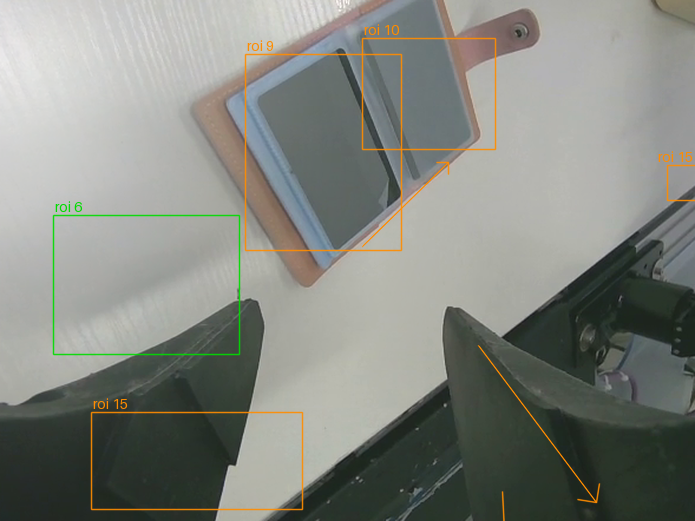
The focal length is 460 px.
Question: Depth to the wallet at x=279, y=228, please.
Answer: 226 millimetres

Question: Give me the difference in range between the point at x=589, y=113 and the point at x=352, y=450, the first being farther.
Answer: 85 millimetres

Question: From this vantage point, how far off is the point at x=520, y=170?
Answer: 341 millimetres

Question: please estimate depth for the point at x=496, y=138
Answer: 315 millimetres

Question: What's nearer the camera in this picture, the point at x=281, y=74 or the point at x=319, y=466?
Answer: The point at x=281, y=74

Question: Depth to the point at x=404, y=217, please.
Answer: 279 millimetres

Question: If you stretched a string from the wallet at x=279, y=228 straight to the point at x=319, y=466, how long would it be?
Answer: 153 millimetres

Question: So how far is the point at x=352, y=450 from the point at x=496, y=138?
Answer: 231 millimetres

